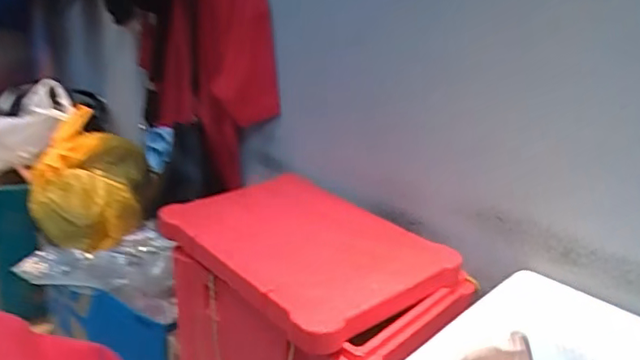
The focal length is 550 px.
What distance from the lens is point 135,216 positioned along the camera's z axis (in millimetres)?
1280

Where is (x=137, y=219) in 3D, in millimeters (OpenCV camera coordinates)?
(-423, 91, 1279)

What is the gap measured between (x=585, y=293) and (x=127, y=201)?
3.233ft

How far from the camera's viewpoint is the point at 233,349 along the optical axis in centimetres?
83.8

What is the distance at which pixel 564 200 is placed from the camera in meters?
0.713

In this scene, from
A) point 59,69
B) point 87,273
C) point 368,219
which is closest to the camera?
point 368,219

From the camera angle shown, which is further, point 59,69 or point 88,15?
point 59,69

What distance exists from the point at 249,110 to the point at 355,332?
51.9 centimetres

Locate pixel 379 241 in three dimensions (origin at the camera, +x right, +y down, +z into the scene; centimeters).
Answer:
(9.2, 9.4, 84.8)

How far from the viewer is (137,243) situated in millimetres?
1212

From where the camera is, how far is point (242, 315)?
775 millimetres

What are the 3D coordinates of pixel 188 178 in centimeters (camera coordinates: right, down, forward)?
(-28.1, -0.3, 118.0)

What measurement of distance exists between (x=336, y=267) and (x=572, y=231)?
1.042ft

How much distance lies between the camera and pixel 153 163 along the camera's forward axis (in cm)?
126.8

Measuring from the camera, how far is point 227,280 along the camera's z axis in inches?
29.94

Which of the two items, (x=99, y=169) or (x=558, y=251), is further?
(x=99, y=169)

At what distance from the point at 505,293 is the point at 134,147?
92.9 centimetres

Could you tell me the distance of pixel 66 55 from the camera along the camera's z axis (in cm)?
149.5

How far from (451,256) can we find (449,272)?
24 millimetres

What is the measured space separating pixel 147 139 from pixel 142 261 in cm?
27.0

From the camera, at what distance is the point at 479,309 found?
0.710 m

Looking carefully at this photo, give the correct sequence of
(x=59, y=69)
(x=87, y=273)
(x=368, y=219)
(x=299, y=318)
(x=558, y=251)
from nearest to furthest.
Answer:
1. (x=299, y=318)
2. (x=558, y=251)
3. (x=368, y=219)
4. (x=87, y=273)
5. (x=59, y=69)

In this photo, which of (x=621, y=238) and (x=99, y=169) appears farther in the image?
(x=99, y=169)
